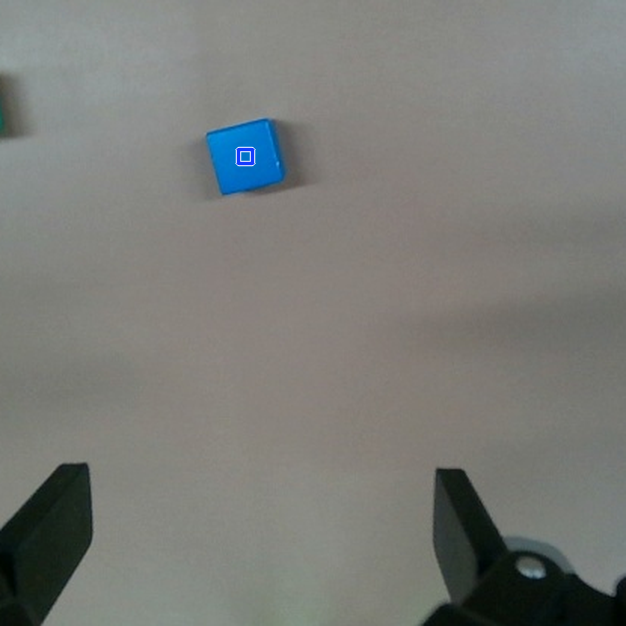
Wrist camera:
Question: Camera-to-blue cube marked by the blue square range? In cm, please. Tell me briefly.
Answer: Around 44.6 cm.

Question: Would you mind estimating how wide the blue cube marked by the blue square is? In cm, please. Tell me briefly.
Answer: Approximately 5.6 cm.

